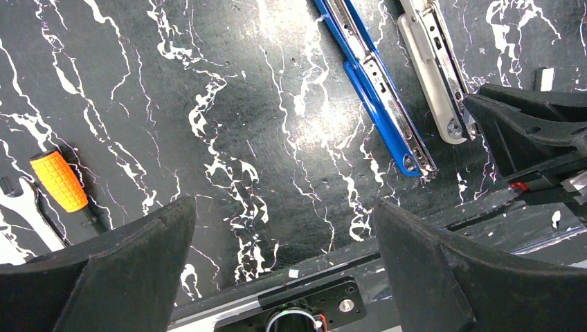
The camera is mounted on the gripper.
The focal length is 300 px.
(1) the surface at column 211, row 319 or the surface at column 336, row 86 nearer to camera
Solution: The nearer one is the surface at column 336, row 86.
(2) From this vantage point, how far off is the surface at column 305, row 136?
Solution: 32.2cm.
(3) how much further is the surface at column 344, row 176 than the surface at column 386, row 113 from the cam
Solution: Close to 4.6cm.
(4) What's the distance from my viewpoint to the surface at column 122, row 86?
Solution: 28.8cm, roughly.
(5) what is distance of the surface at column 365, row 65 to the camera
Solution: 27.9cm.
